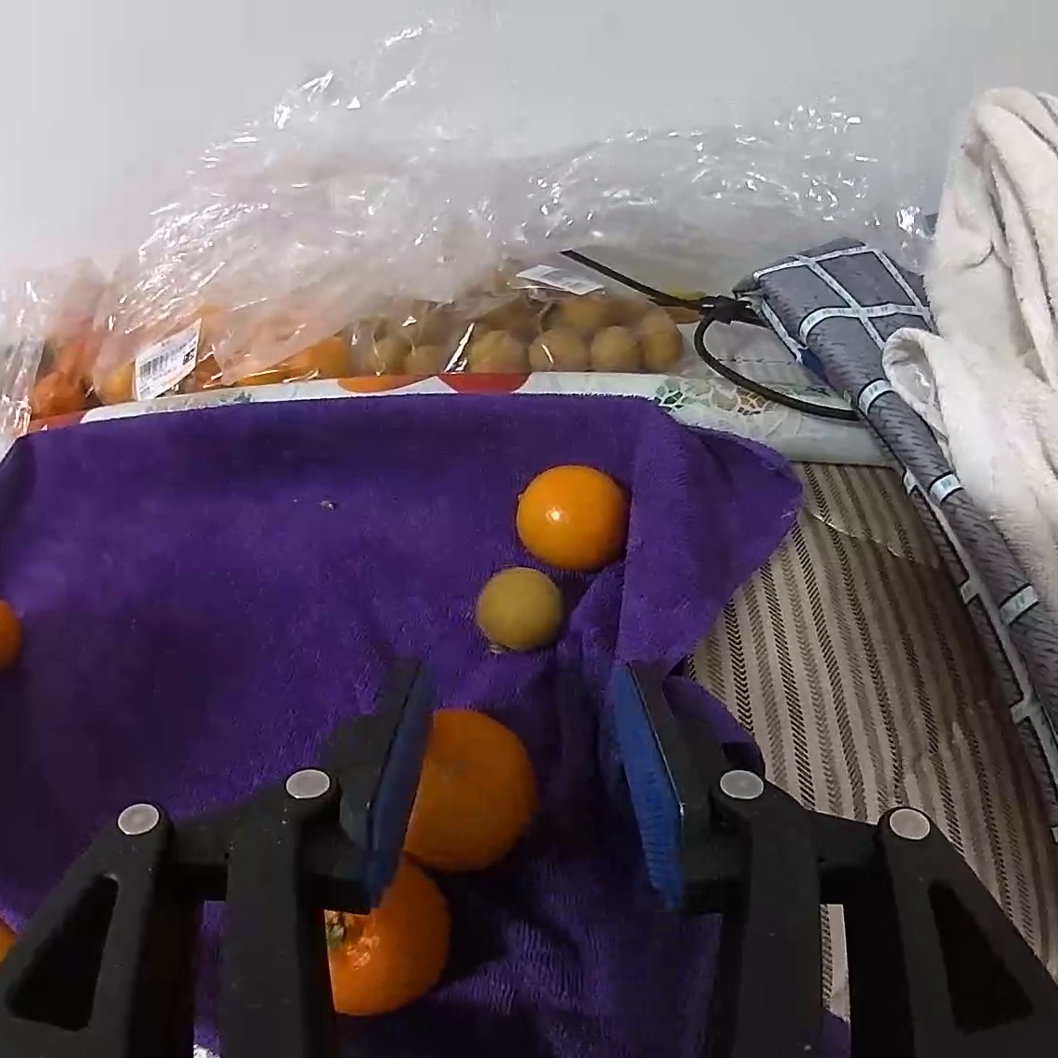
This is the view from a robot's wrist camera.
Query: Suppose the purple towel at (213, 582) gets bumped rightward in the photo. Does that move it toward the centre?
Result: yes
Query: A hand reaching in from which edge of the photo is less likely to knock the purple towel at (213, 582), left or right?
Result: right
